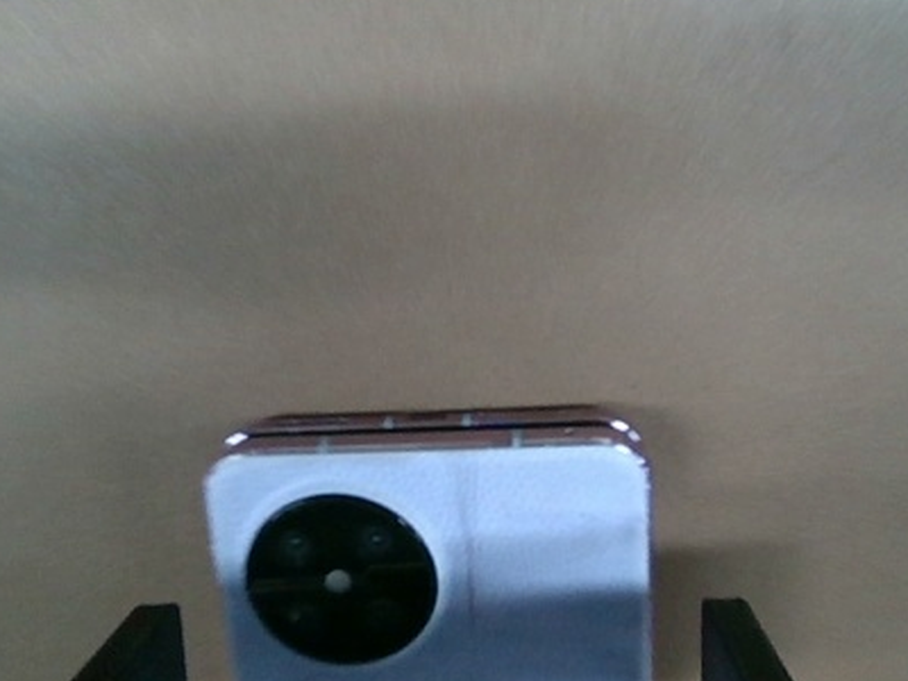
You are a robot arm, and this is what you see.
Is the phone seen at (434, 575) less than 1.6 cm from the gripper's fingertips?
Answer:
no
